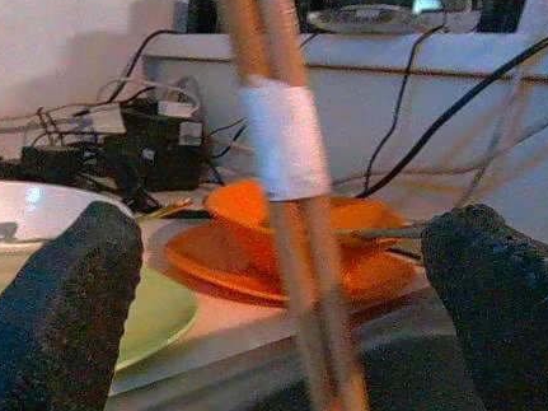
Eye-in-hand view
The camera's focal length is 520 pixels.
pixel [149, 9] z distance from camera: 85.8 cm
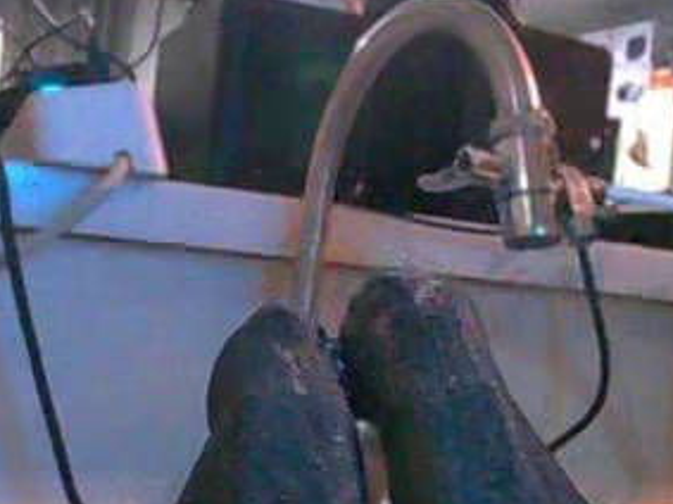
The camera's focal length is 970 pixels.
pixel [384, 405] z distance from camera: 8.1 cm
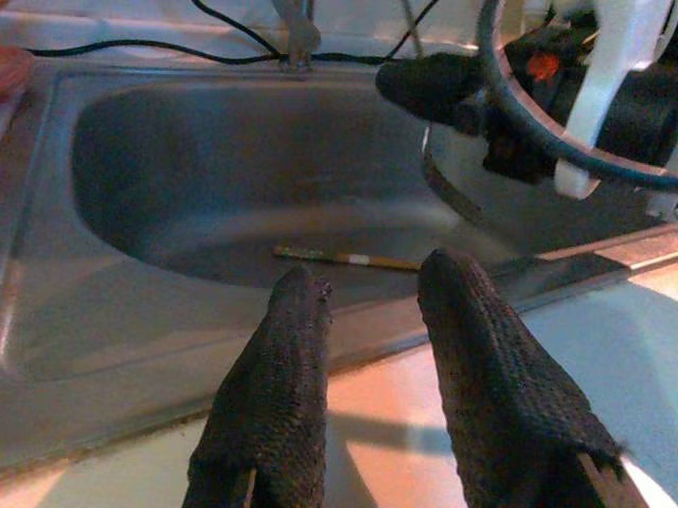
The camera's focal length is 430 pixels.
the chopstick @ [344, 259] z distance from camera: 49.0 cm
